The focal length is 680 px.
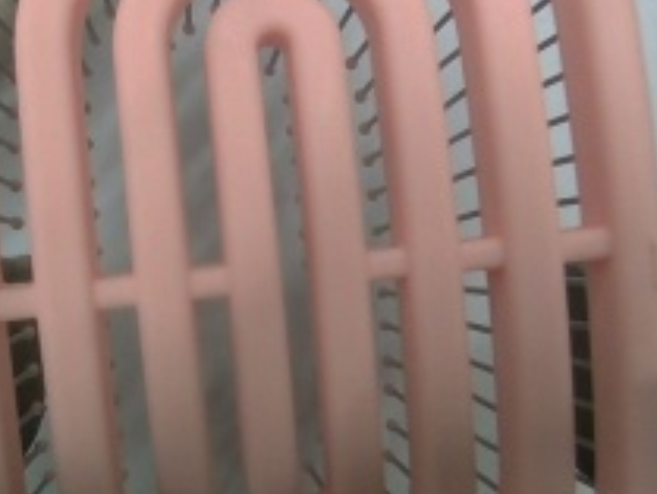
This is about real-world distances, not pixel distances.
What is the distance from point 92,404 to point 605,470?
1.96 inches

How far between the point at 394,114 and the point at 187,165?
0.059 m

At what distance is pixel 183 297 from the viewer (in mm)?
62

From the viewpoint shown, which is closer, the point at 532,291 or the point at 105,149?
the point at 532,291

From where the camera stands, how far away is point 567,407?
0.069 metres

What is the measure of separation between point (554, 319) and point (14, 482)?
0.053 meters

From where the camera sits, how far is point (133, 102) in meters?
0.060

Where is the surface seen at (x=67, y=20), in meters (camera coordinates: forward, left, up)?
(0.060, 0.024, 0.021)

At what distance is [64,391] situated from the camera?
0.193 feet

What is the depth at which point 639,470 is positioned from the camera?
0.223 feet

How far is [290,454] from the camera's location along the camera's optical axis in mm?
66

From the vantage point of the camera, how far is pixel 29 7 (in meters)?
0.059

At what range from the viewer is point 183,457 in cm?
6.3

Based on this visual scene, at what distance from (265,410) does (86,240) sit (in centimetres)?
2.3

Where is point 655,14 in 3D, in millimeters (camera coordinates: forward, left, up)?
(152, -66, 48)

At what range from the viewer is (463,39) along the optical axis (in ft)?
0.232

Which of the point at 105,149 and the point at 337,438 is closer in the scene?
the point at 337,438

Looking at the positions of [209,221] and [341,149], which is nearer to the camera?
[341,149]

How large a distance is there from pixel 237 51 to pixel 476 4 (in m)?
0.024

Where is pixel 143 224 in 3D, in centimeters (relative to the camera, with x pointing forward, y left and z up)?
(6.1, 1.7, 0.2)
